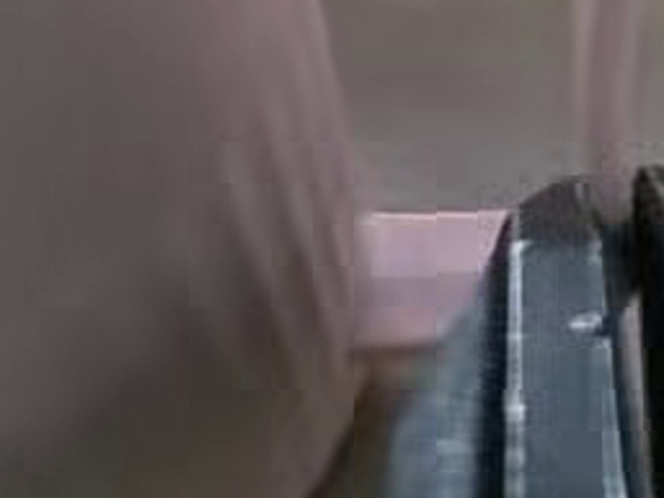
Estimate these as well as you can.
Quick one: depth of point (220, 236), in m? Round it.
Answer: 0.08 m
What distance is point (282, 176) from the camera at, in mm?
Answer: 86 mm
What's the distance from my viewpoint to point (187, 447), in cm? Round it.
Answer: 10 cm
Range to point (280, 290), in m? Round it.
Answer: 0.09 m
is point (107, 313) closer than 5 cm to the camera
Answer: no
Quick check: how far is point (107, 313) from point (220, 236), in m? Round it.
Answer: 0.01 m
